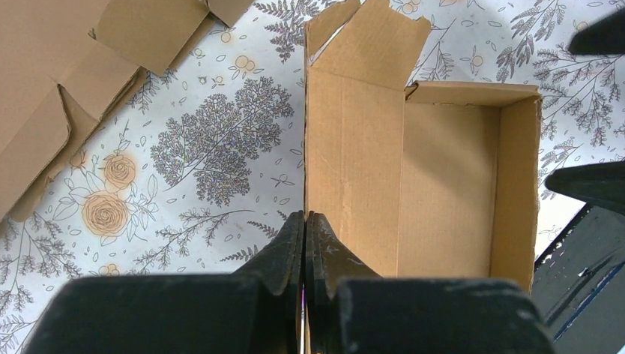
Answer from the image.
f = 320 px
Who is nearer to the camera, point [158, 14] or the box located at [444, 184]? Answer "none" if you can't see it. Point [158, 14].
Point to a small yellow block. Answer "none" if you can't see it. none
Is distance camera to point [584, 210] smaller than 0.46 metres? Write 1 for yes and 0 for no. 1
